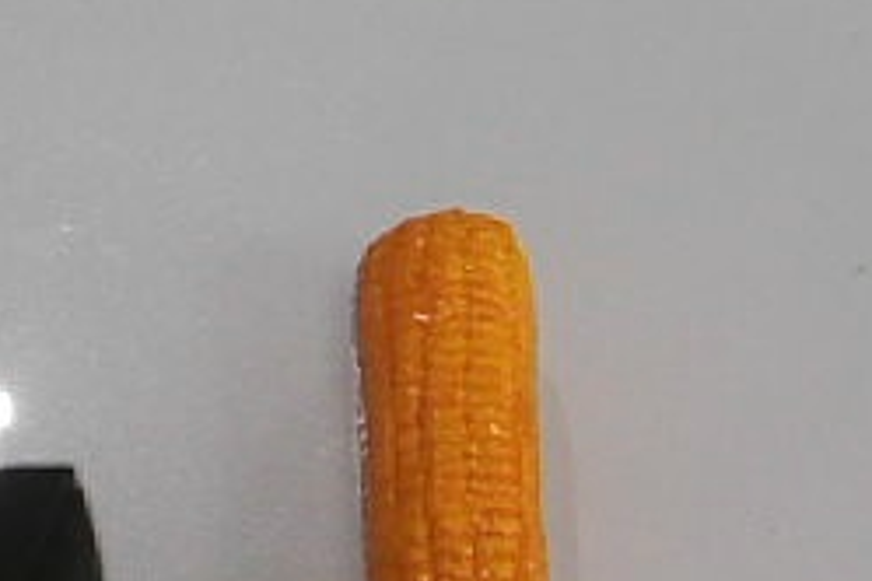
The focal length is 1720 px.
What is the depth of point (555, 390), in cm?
43.7
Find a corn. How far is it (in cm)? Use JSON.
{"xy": [446, 320], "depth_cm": 39.6}
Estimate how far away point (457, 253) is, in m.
0.408
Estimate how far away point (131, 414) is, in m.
0.423
